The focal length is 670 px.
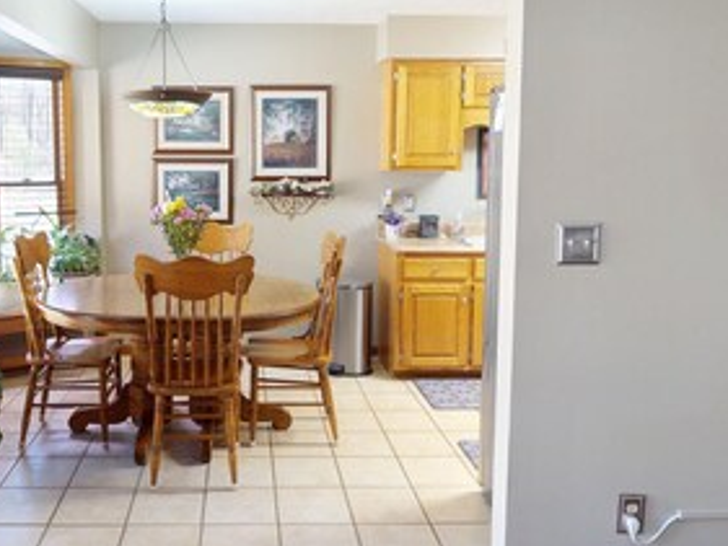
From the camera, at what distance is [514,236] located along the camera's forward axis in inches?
76.7

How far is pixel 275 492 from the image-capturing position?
2.91m

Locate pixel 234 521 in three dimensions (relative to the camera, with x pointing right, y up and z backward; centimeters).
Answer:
(-53, -96, -266)

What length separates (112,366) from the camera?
3647mm

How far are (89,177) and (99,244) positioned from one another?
19.1 inches

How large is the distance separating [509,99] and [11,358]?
3.63 m

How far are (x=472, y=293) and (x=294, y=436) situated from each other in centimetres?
156

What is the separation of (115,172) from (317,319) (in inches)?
82.8

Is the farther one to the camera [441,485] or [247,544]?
[441,485]

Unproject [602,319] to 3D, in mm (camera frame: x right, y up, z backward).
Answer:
(637, -118, -2030)

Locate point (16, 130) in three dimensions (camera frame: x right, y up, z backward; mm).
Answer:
(-2357, 958, -4148)

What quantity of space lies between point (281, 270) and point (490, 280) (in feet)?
7.52

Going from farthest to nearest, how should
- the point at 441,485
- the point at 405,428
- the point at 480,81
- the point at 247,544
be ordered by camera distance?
the point at 480,81 > the point at 405,428 > the point at 441,485 > the point at 247,544

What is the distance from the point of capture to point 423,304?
4419 mm

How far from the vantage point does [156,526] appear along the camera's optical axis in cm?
258

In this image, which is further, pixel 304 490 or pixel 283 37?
pixel 283 37

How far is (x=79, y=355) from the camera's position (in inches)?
124

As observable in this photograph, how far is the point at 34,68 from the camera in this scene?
4088mm

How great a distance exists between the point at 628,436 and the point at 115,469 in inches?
83.3

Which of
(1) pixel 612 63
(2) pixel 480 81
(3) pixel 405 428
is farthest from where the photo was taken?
(2) pixel 480 81

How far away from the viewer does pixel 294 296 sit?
326 centimetres

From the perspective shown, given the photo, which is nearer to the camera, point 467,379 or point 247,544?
point 247,544

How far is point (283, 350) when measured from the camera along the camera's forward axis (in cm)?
336
